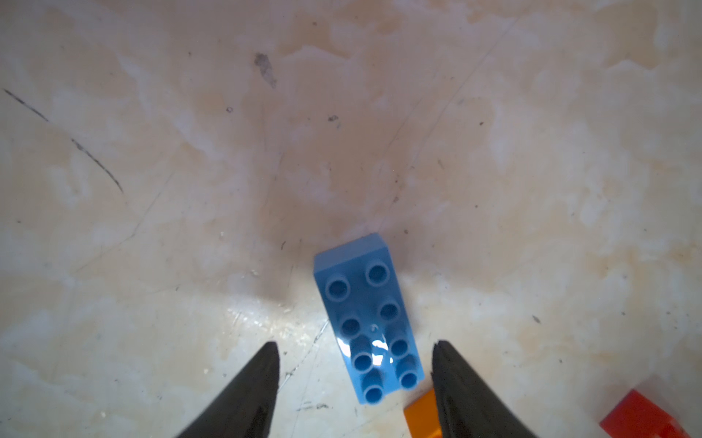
how far away is the blue brick at x=361, y=303 from the camera in this shot
Measure in millimetres.
99
Point x=83, y=92 — depth? Measure in millimetres.
91
What depth would a depth sensor at the camera report for point x=561, y=317? Measure in millimetres.
140
